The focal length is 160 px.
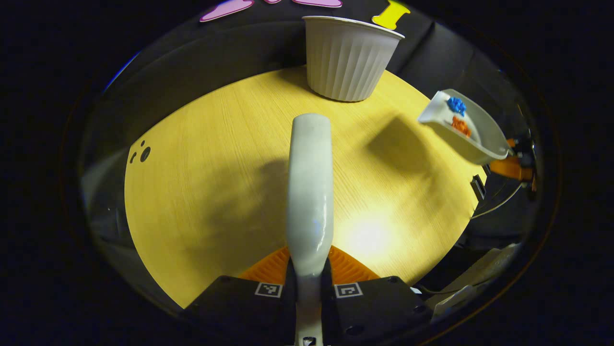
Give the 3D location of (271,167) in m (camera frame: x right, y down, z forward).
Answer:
(-0.059, -0.015, 0.252)

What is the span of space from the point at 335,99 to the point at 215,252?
0.432 metres

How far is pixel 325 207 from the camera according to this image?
10.3 centimetres

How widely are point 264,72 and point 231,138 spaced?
29.3 cm

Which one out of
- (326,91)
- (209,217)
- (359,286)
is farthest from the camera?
(326,91)

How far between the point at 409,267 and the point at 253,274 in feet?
0.911

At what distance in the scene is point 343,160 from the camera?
0.263m

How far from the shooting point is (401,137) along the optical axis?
28.7cm

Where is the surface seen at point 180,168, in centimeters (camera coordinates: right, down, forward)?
(-27.2, -1.7, 24.7)

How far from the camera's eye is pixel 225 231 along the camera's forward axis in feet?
0.689

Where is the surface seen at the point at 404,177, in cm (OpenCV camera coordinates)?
(18.9, 0.2, 25.3)

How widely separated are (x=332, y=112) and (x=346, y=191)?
199mm

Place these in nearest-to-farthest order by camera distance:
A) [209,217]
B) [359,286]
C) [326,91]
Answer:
[359,286], [209,217], [326,91]

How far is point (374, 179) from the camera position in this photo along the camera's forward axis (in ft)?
0.825

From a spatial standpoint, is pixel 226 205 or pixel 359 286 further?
pixel 226 205

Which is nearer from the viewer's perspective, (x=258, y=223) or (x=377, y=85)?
(x=258, y=223)

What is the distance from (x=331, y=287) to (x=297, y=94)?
1.319 feet

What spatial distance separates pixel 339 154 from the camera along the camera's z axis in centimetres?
26.8

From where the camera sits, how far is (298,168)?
111 mm

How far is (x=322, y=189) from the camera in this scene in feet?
0.349

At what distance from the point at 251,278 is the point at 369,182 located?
9.25 inches

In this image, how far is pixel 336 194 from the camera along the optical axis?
0.240 m

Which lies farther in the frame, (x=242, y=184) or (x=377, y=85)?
(x=377, y=85)
